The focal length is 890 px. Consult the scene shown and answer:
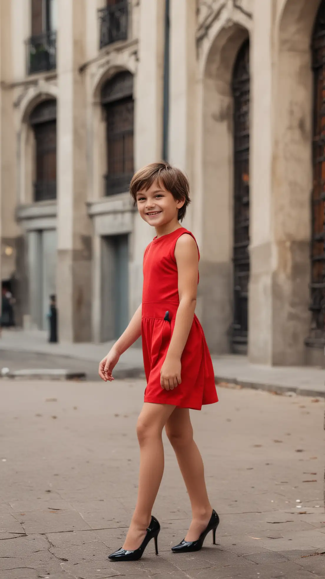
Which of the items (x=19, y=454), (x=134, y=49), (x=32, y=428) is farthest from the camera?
(x=134, y=49)

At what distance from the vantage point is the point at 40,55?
95.7ft

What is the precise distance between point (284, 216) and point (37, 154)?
15454 mm

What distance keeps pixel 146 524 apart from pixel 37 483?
2.12 meters

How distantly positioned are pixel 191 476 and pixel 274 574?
641 millimetres

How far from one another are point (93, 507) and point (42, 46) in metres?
25.7

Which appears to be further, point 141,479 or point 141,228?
point 141,228

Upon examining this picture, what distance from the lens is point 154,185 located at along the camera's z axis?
429 centimetres

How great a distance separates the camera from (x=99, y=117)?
26266 mm

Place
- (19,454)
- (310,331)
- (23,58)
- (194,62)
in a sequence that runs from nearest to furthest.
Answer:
(19,454) → (310,331) → (194,62) → (23,58)

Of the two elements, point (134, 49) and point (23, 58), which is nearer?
point (134, 49)

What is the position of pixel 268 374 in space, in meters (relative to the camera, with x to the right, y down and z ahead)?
(1.78, 1.43, 14.82)

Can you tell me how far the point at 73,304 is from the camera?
26203 millimetres

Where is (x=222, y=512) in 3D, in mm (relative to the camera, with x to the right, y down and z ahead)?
(359, 1333, 5293)

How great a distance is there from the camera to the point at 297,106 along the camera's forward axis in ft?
54.1

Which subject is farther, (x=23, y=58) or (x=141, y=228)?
(x=23, y=58)

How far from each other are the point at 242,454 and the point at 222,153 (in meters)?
13.5

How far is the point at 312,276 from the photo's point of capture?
656 inches

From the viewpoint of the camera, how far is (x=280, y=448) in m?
7.74

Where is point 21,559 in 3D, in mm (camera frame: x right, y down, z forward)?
(-661, 1265, 4152)

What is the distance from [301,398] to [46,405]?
3.56m

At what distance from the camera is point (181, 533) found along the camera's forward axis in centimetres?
475

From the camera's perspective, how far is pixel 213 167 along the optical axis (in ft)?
65.9
